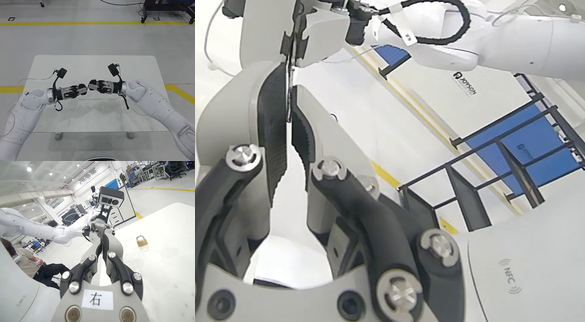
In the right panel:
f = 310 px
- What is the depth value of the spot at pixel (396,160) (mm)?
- Somewhere near 3052 mm.
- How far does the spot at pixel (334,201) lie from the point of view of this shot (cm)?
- About 9.7 cm from the camera.
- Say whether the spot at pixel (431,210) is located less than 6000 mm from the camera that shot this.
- yes
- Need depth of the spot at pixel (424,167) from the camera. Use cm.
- The camera is 357.2 cm from the spot at pixel (424,167).
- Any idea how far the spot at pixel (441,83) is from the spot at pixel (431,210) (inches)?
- The distance is about 82.6 in.
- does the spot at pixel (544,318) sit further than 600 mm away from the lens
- no
